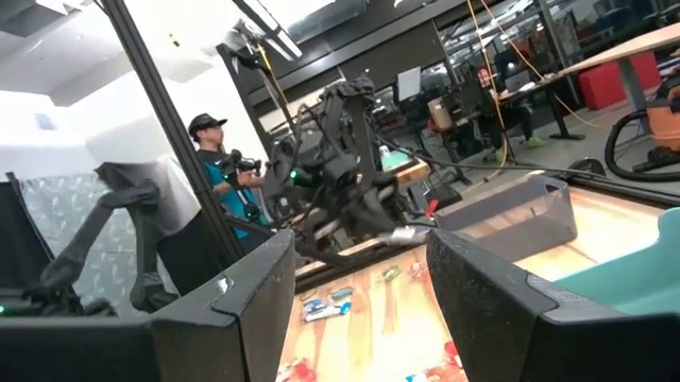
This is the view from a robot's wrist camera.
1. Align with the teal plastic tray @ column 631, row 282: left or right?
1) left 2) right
2
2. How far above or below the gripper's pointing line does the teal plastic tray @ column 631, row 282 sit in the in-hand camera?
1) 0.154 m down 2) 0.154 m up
1
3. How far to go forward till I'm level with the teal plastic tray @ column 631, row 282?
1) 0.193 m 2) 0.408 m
1
